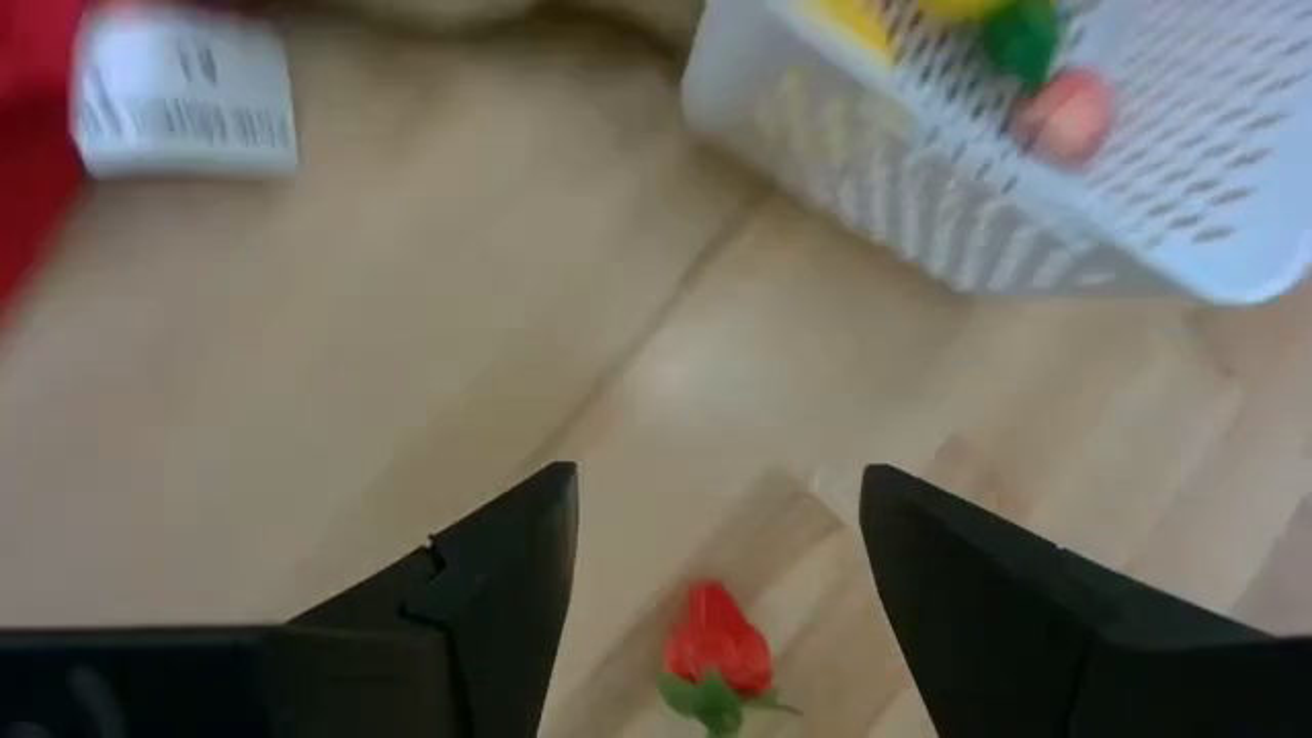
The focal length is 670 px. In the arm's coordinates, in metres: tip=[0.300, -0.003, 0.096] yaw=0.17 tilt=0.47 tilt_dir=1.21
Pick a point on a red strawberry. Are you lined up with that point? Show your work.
Red strawberry: pixel (714, 644)
Spot straight below the gripper: (604, 450)
Error right in the picture ≈ 0.032 m
Error up in the picture ≈ -0.061 m
Picture right, in the arm's axes = (cos(yaw), sin(yaw)) = (cos(0.17), sin(0.17)) = (0.986, 0.169)
Picture up, in the arm's axes = (-sin(yaw), cos(yaw)) = (-0.169, 0.986)
Move = error right * picture right + error up * picture up = 0.032 * (0.986, 0.169) + (-0.061) * (-0.169, 0.986) = (0.042, -0.055) m
Target = tip + move = (0.300, -0.003) + (0.042, -0.055) = (0.342, -0.058) m
Length of the move = sqrt(0.042^2 + (-0.055)^2) = 0.069 m
Lined up (within 0.02 m)? 0.069 >= 0.02, so no
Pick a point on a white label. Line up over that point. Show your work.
White label: pixel (185, 113)
Spot straight below the gripper: (604, 450)
Error right in the picture ≈ -0.121 m
Error up in the picture ≈ 0.095 m
Picture right, in the arm's axes = (cos(yaw), sin(yaw)) = (cos(0.17), sin(0.17)) = (0.986, 0.169)
Picture up, in the arm's axes = (-sin(yaw), cos(yaw)) = (-0.169, 0.986)
Move = error right * picture right + error up * picture up = -0.121 * (0.986, 0.169) + 0.095 * (-0.169, 0.986) = (-0.135, 0.073) m
Target = tip + move = (0.300, -0.003) + (-0.135, 0.073) = (0.165, 0.070) m
Length of the move = sqrt((-0.135)^2 + 0.073^2) = 0.153 m
Lined up to begin with (within 0.02 m)? 0.153 >= 0.02, so no
